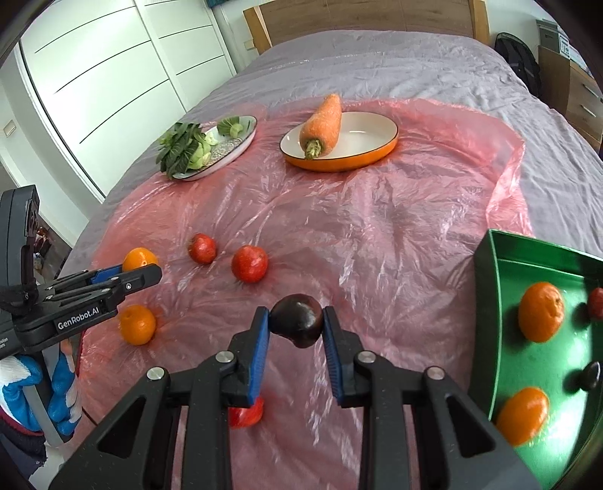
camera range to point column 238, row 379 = 7.1 centimetres.
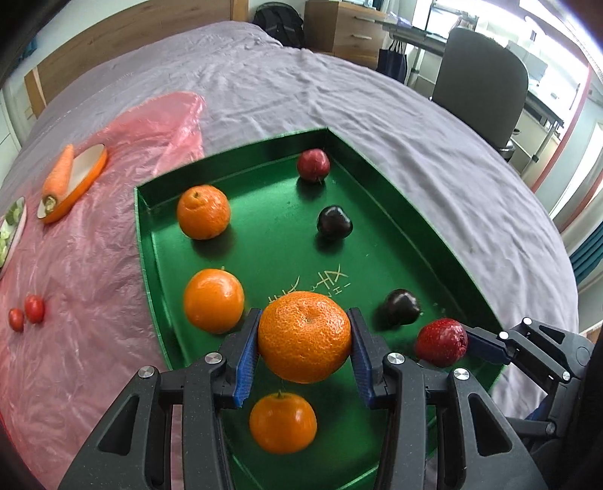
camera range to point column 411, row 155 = 25.9 centimetres.
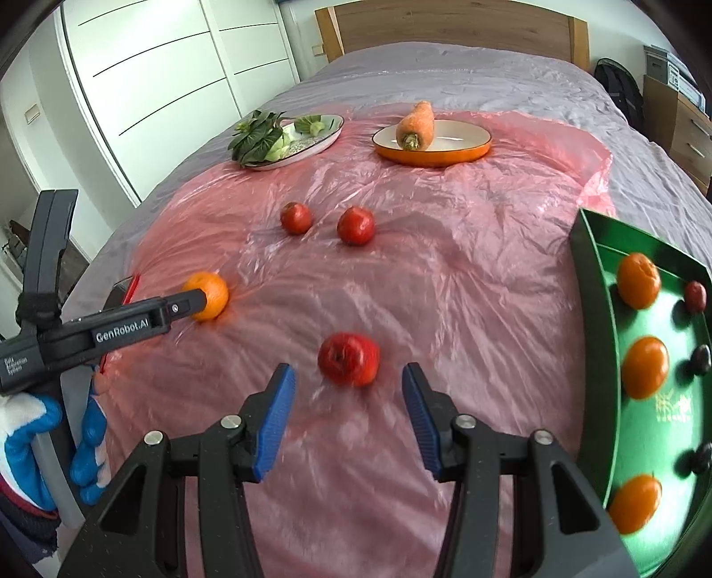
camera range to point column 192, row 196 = 34.4 centimetres.
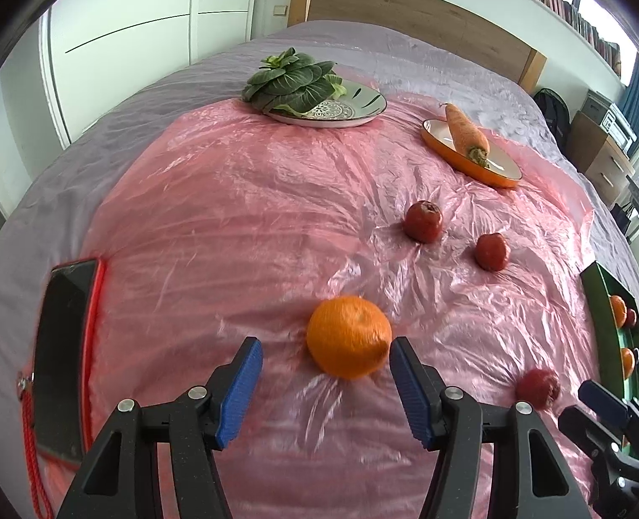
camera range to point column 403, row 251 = 17.9 centimetres.
